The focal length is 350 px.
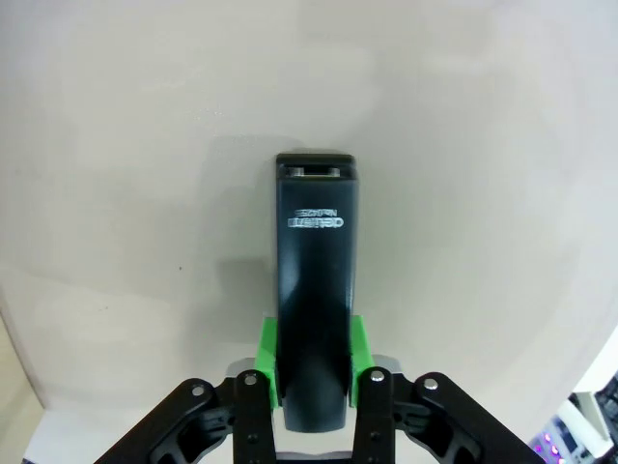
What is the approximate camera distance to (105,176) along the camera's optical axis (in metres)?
0.143

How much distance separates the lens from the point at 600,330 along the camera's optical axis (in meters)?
0.204

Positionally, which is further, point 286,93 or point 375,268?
point 375,268

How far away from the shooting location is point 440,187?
0.496 feet

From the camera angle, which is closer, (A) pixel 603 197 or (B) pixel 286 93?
(B) pixel 286 93

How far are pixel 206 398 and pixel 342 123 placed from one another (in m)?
0.114

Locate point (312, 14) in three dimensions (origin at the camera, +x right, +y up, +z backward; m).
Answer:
(0.001, 0.088, -0.118)

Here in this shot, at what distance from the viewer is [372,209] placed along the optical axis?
155 mm

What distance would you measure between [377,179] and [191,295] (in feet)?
0.355

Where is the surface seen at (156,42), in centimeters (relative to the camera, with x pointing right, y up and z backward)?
(-6.3, 8.2, -11.9)

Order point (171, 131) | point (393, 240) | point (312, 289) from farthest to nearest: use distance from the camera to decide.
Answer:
point (393, 240) → point (171, 131) → point (312, 289)

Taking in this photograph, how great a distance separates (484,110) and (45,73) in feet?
0.672

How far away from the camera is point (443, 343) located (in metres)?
0.194

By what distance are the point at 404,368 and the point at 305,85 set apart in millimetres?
169

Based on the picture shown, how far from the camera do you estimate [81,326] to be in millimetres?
183

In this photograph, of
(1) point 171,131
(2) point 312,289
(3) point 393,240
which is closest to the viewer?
(2) point 312,289

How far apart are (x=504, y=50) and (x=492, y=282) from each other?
12.1 cm

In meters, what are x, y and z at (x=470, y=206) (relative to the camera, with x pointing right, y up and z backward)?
(0.077, 0.016, -0.156)

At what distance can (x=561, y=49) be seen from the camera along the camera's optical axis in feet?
0.394

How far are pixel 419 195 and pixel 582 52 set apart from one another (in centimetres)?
12.2

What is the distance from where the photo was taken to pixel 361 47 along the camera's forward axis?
4.90 inches

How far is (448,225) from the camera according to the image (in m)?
0.160

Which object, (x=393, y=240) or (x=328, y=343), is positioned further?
(x=393, y=240)
